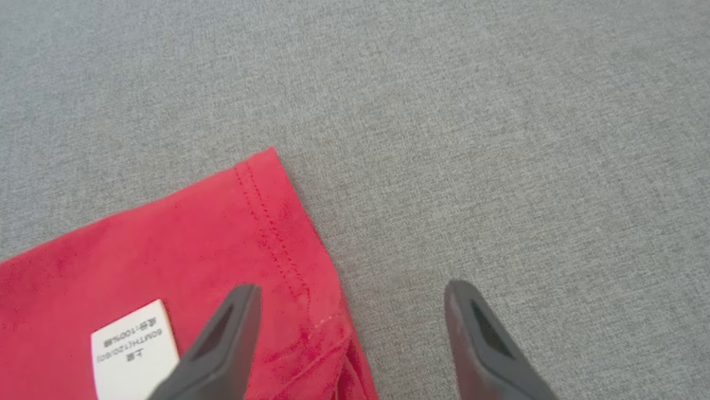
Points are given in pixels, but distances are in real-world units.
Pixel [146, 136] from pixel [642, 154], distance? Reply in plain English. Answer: I'd say 21.7 cm.
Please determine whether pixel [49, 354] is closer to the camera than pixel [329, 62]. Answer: Yes
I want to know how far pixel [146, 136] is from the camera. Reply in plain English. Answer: Pixel [146, 136] sits about 22.9 cm away.
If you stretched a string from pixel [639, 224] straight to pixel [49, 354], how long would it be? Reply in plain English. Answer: Best guess: 23.0 cm.
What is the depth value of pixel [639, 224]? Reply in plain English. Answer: Close to 17.2 cm.
